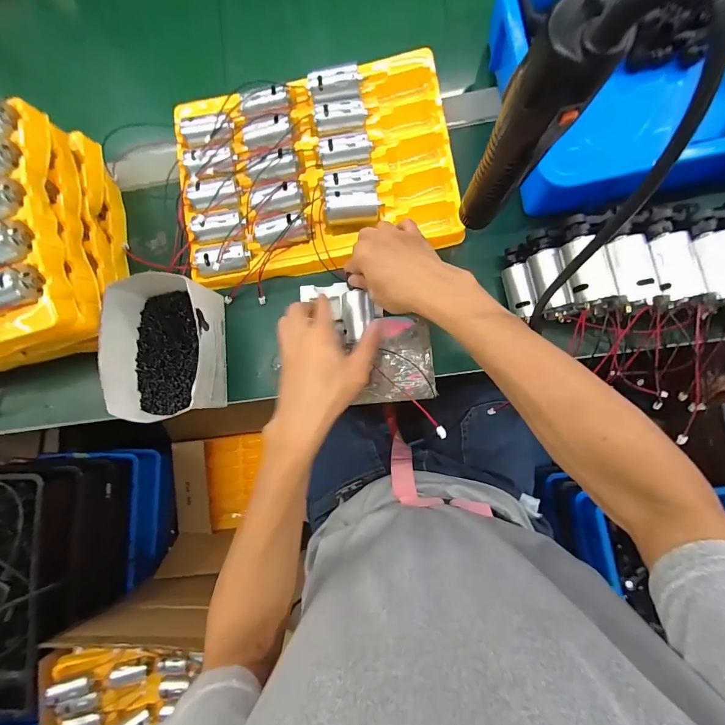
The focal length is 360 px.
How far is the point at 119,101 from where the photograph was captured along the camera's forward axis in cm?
77.3

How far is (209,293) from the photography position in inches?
16.27

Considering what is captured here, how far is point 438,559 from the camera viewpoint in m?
0.313

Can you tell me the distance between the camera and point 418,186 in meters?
0.427

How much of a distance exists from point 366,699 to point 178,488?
939 millimetres

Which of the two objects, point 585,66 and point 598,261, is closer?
point 585,66

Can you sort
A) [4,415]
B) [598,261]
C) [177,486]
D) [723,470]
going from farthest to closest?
[177,486] → [723,470] → [4,415] → [598,261]

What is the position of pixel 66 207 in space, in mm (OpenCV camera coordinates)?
(-314, -164, 377)

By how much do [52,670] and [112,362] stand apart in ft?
2.133

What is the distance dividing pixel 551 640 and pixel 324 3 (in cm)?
90.9

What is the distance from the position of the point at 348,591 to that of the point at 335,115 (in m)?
0.498

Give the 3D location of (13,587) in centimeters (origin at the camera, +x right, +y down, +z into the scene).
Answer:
(-61.9, 39.8, 63.0)

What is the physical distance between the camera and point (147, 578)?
0.901 metres

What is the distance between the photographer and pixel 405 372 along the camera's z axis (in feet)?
1.331

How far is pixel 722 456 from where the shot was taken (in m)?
0.771

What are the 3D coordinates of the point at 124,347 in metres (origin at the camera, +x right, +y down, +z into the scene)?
(-0.268, -0.017, 0.401)

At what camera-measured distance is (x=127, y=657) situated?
65.4cm

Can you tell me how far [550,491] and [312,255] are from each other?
0.460 meters

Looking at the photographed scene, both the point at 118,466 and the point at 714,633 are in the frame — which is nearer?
the point at 714,633

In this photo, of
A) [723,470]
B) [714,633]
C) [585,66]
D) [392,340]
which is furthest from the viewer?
[723,470]

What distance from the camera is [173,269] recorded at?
43.2 cm

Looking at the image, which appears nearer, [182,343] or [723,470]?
[182,343]

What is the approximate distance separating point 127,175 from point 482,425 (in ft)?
2.002
